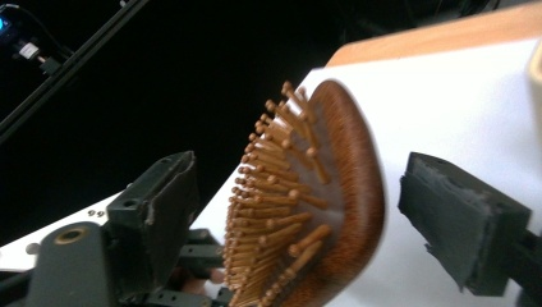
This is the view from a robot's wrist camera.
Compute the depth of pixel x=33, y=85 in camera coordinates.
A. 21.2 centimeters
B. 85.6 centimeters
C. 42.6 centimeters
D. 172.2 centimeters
B
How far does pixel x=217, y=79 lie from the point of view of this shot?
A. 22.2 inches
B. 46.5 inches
B
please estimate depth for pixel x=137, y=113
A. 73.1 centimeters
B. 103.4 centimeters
B
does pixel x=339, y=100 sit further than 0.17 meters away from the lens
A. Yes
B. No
B
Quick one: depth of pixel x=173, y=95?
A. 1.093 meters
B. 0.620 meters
A
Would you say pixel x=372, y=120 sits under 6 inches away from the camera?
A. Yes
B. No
B
